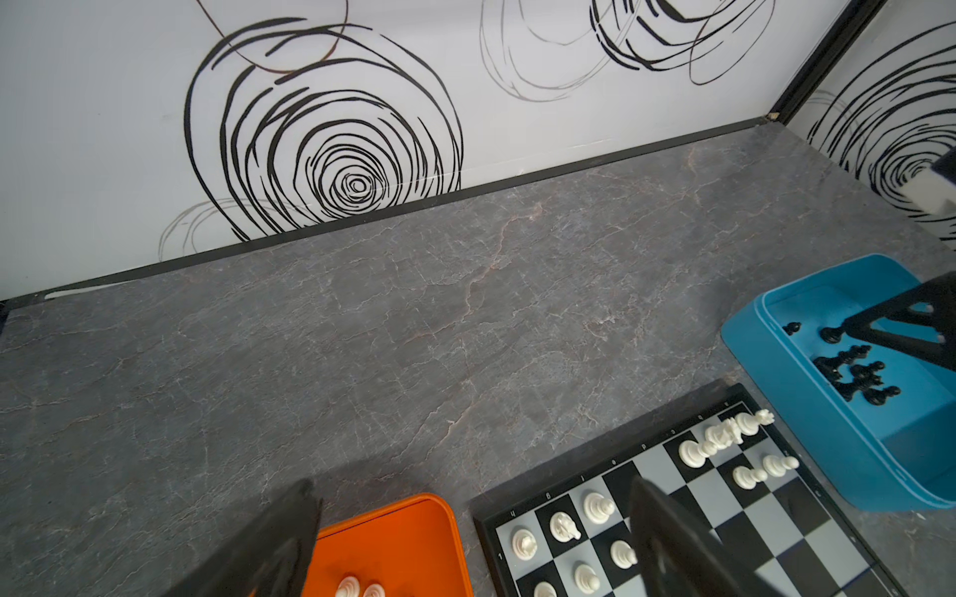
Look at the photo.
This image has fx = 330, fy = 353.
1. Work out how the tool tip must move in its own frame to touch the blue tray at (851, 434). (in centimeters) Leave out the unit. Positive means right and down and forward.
[+30.6, +12.0, +13.1]
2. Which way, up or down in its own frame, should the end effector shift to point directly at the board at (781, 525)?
down
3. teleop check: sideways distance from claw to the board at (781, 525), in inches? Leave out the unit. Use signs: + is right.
+9.6
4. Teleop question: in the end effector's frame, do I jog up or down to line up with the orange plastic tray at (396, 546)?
down
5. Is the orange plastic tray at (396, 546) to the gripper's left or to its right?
left
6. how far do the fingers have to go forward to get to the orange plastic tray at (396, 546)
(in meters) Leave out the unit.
0.093
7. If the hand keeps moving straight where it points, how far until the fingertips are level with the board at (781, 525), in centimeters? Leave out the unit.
9.8
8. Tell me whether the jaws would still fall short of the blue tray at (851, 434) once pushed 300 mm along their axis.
No.
